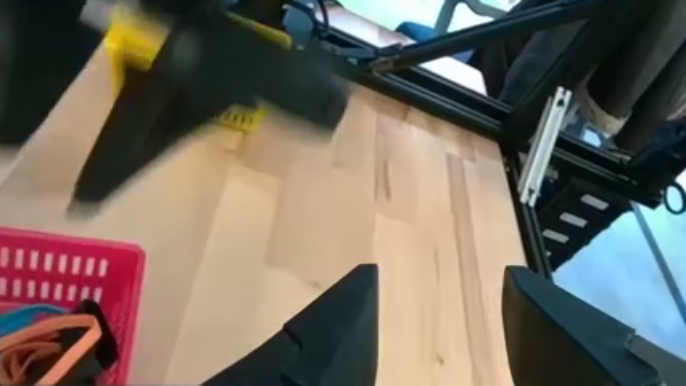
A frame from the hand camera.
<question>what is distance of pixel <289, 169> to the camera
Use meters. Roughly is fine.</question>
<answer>0.50</answer>
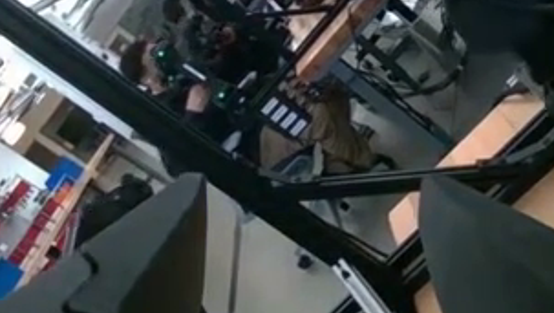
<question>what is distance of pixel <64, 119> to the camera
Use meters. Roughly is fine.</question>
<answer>5.11</answer>
